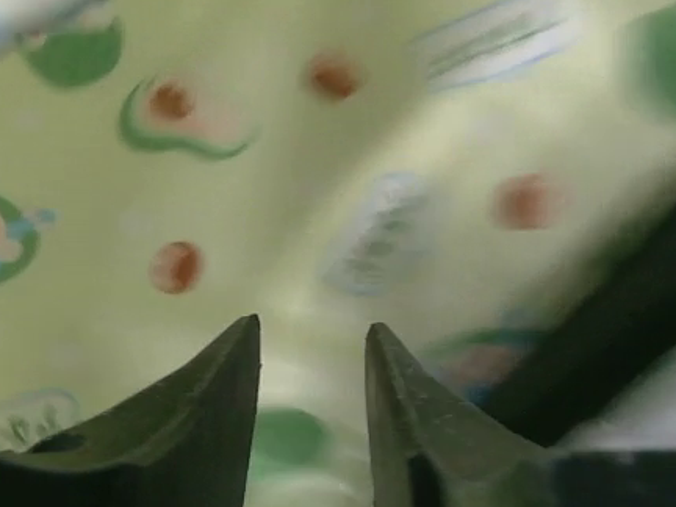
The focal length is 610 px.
> Of pixel (222, 391) and pixel (177, 53), which one is farther from the camera?
pixel (177, 53)
> For this image, is the camera closer to pixel (337, 222) or not, when compared with pixel (205, 438)? (yes/no)
no
> How far from pixel (222, 391) is pixel (205, 438), in centimetres?
1.4 centimetres
> From where the camera is, is pixel (617, 324) the more distant one compared to pixel (501, 445)? (yes/no)
yes
